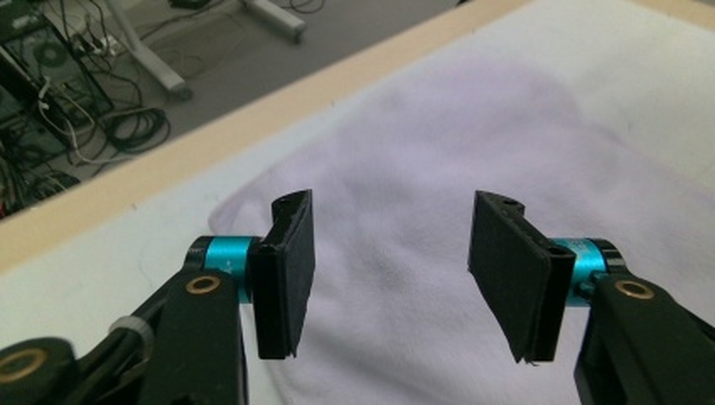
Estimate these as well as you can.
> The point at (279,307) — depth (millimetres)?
Its depth is about 76 mm.
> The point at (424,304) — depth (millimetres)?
Its depth is about 235 mm.
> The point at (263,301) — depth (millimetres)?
Its depth is about 76 mm.
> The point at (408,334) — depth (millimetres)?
Its depth is about 225 mm.
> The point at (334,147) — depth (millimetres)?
Its depth is about 322 mm.
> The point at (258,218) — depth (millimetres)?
Its depth is about 281 mm.
